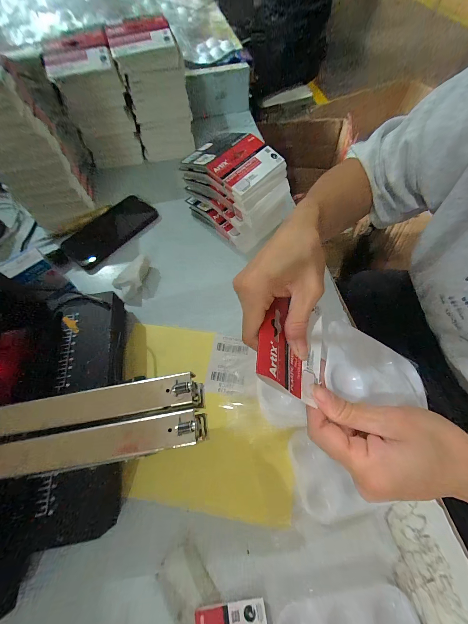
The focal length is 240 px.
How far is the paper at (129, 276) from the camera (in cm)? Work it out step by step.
Opposite edges: (117, 294), (150, 261)
True span across the line of sight ≈ 7.3 cm
Apparent span = √((150 − 117)² + (294 − 261)²) = 47 px
Depth = focal length × true span / apparent span = 240 × 7.3 / 47 = 37.3 cm
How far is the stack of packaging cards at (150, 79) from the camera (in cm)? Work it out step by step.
Opposite edges: (135, 19), (179, 159)
True span across the line of sight ≈ 27.6 cm
Apparent span = √((179 − 135)² + (159 − 19)²) = 147 px
Depth = focal length × true span / apparent span = 240 × 27.6 / 147 = 45.1 cm
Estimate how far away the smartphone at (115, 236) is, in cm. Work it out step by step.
Opposite edges: (71, 260), (148, 203)
True span across the line of sight ≈ 17.2 cm
Apparent span = √((148 − 71)² + (260 − 203)²) = 96 px
Depth = focal length × true span / apparent span = 240 × 17.2 / 96 = 43.0 cm
